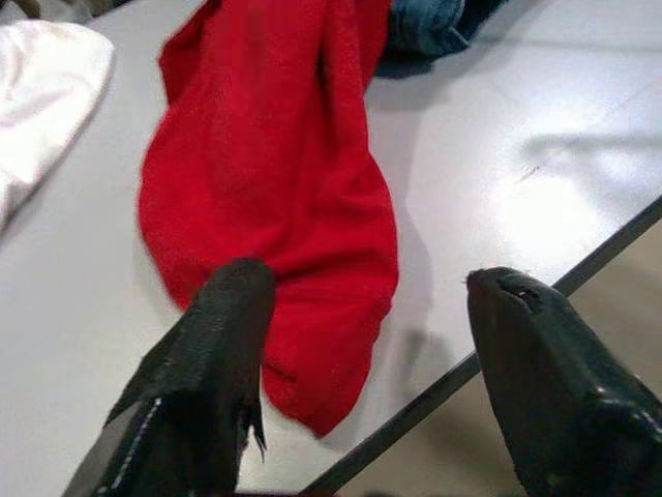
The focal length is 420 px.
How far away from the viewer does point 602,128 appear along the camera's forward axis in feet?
0.590

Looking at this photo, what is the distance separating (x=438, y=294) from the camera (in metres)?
0.149

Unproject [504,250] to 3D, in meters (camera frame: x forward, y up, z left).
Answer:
(0.155, 0.001, -0.062)

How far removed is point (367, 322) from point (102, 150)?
26.0cm

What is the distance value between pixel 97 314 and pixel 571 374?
0.193m

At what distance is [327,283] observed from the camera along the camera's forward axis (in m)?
0.151

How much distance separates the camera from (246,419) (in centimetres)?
7.8

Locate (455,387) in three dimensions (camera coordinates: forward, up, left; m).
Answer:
(0.133, -0.043, -0.038)

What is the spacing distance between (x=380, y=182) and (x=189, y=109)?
13.0cm

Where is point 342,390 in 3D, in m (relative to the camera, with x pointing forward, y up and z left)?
(0.132, -0.043, -0.002)

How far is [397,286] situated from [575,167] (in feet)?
0.294

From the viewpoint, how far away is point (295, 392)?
13.0 cm

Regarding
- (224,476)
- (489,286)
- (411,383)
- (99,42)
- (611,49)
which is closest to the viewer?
(224,476)

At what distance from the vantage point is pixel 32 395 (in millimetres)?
171

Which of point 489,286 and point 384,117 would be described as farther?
point 384,117

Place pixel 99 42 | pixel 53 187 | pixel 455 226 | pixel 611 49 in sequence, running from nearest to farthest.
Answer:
pixel 455 226 < pixel 611 49 < pixel 53 187 < pixel 99 42

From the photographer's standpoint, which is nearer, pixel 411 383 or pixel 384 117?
pixel 411 383

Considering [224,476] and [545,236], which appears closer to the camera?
[224,476]

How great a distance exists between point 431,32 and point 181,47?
0.167m

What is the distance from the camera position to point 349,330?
0.136m

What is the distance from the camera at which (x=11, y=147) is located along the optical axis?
0.304 meters

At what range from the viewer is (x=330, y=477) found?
123mm
